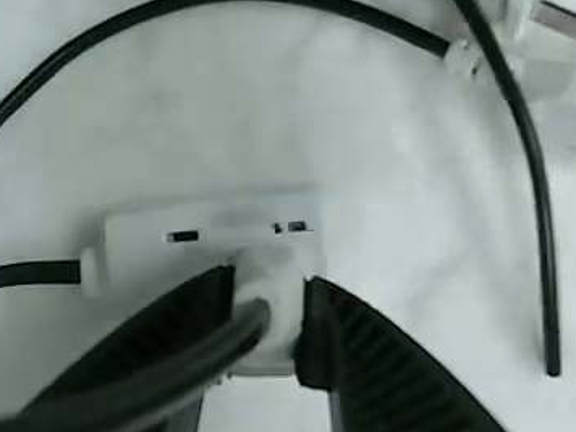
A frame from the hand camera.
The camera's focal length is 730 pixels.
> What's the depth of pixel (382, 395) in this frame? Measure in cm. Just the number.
10.5
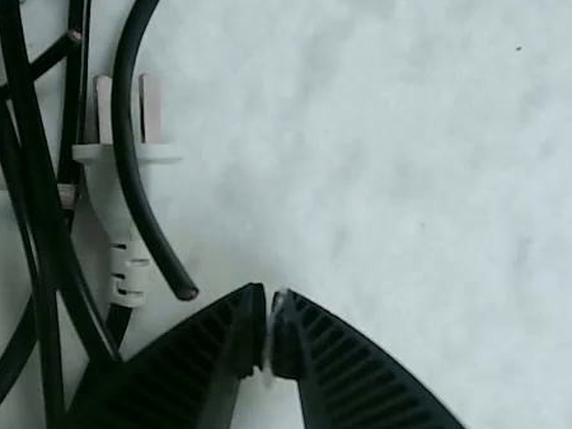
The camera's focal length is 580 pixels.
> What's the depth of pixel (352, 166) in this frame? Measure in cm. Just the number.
14.1
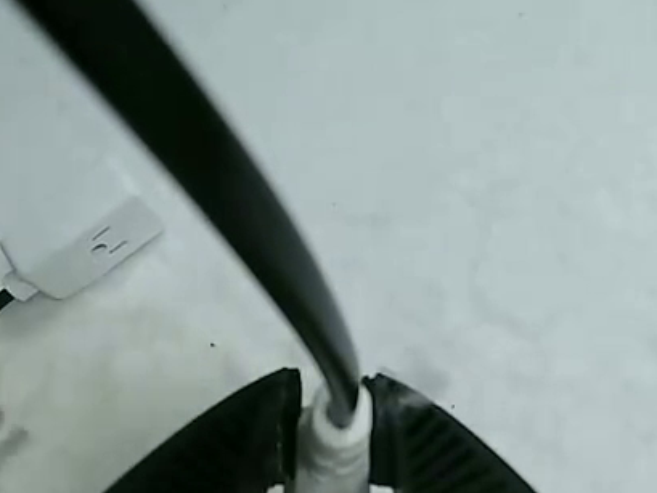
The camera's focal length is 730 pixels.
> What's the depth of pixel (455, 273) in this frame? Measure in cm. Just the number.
23.6
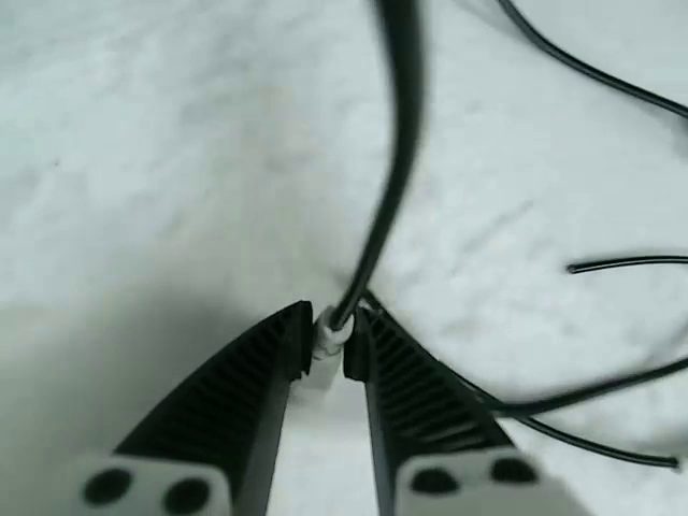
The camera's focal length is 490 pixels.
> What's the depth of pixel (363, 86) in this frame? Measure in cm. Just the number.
19.9
